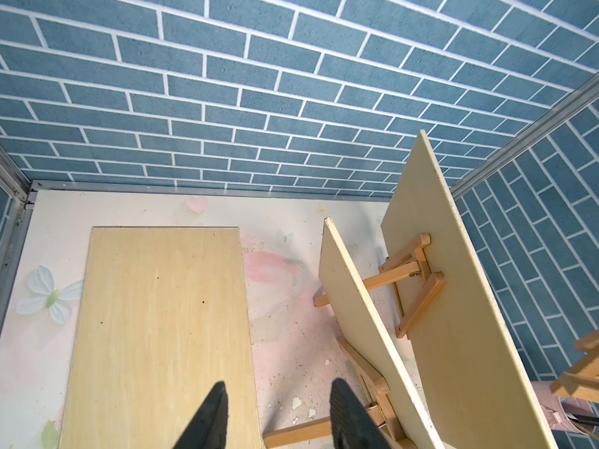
[INFO] depth of the flat plywood board located at 161,330: 441 mm
[INFO] depth of the surface at 191,199: 596 mm
[INFO] depth of the surface at 348,27: 421 mm
[INFO] depth of the surface at 193,208: 588 mm
[INFO] depth of the surface at 170,416: 387 mm
[INFO] depth of the surface at 206,367: 438 mm
[INFO] distance from the surface at 170,416 to the flat plywood board located at 161,330: 135 mm
[INFO] the surface at 60,375 distance from lens: 364 mm
